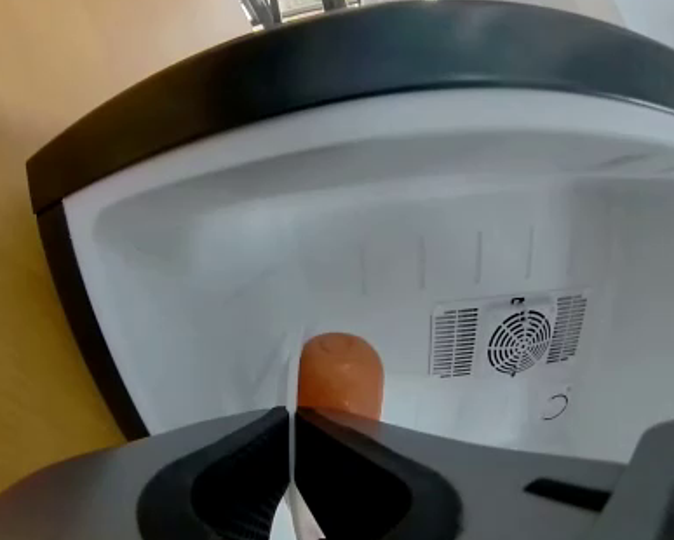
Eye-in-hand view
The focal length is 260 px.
<question>Estimate how far from the lens the food located at 340,373 is.</question>
<answer>The depth is 119 mm.</answer>
<question>If I'm looking through this camera, how far away is the spot at pixel 169,448?</question>
<answer>I'd estimate 60 mm.</answer>
<question>what is distance of the spot at pixel 235,450 to the camera</question>
<answer>Roughly 66 mm from the viewpoint.</answer>
<question>what depth is the spot at pixel 283,424 at</question>
<answer>92 mm from the camera.</answer>
<question>what depth is the spot at pixel 267,100 at</question>
<answer>The camera is 48 mm from the spot at pixel 267,100.</answer>
<question>What depth does the camera see the spot at pixel 96,317 at?</question>
<answer>I'd estimate 65 mm.</answer>
<question>whats closer to the camera the spot at pixel 162,157 or the spot at pixel 514,427</question>
<answer>That's the spot at pixel 162,157.</answer>
